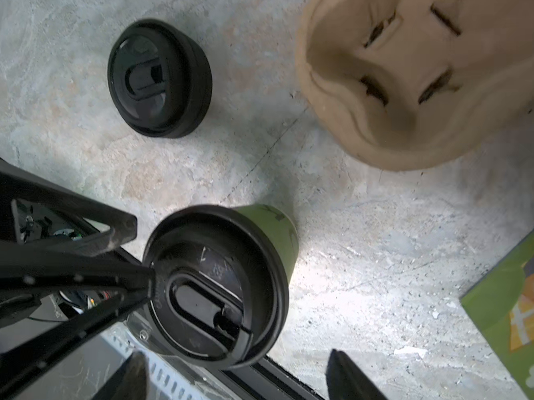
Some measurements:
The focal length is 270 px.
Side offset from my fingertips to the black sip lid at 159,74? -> Around 58 millimetres left.
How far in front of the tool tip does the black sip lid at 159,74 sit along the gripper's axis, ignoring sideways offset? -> Estimated 181 millimetres.
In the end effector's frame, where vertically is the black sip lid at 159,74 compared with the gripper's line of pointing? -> Just 83 millimetres up.
